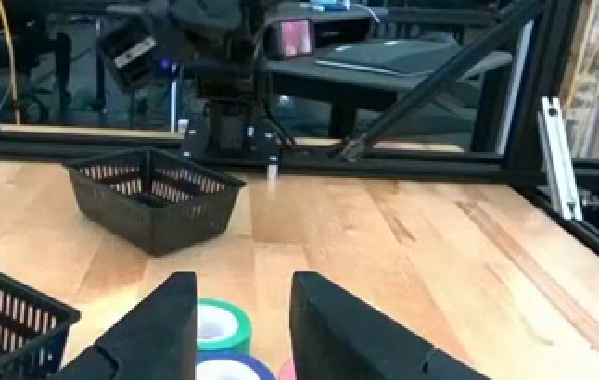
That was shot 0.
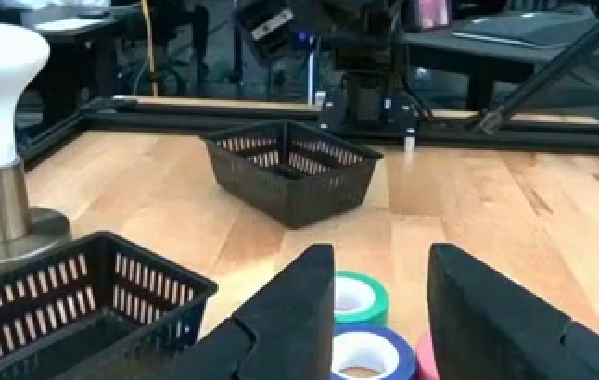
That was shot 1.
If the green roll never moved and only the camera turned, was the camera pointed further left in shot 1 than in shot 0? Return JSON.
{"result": "yes"}
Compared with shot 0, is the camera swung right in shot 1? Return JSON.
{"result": "no"}
